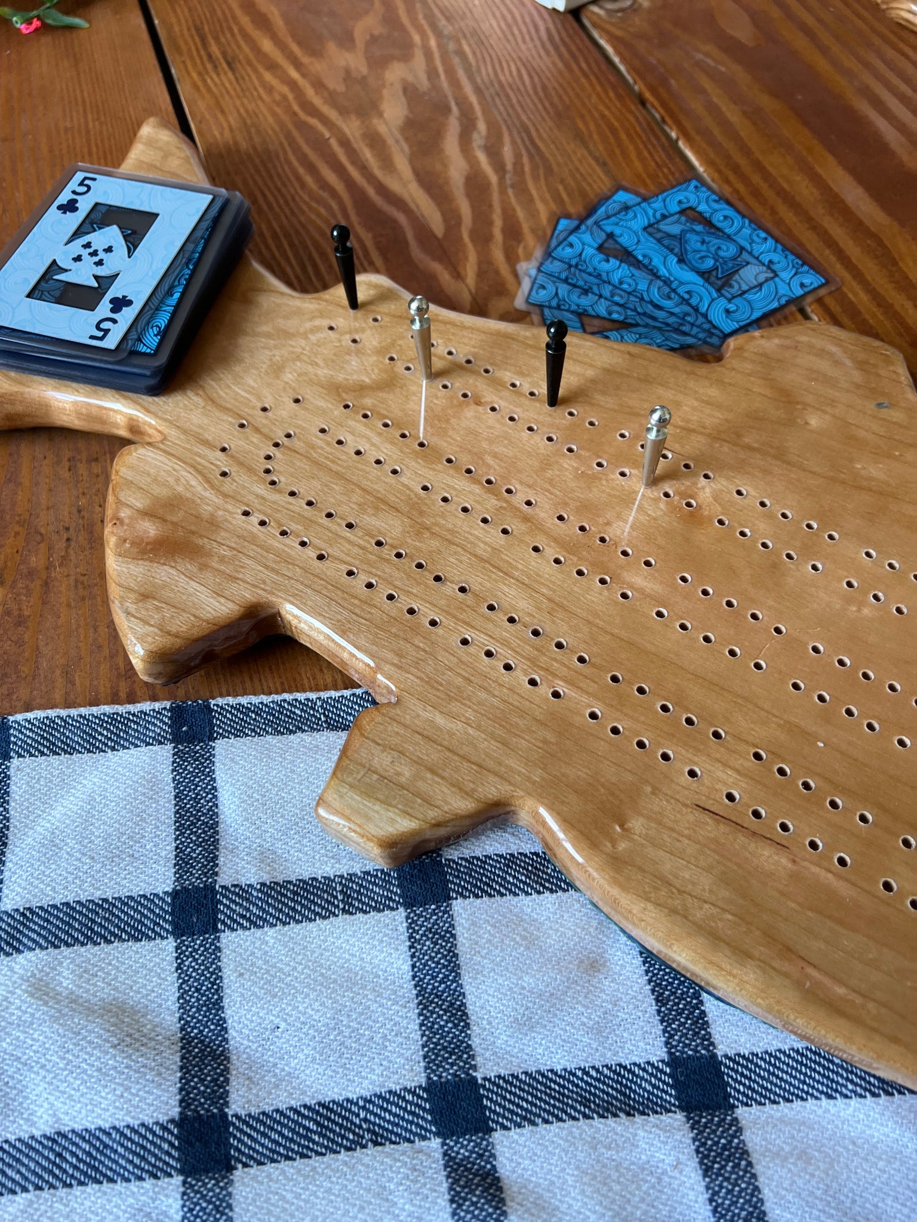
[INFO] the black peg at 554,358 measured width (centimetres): 0.7
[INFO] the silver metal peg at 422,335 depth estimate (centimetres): 56.5
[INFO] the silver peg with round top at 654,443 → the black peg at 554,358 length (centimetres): 5.7
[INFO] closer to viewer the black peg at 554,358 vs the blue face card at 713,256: black peg
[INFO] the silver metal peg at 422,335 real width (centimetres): 0.6
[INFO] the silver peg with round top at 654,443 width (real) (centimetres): 0.7
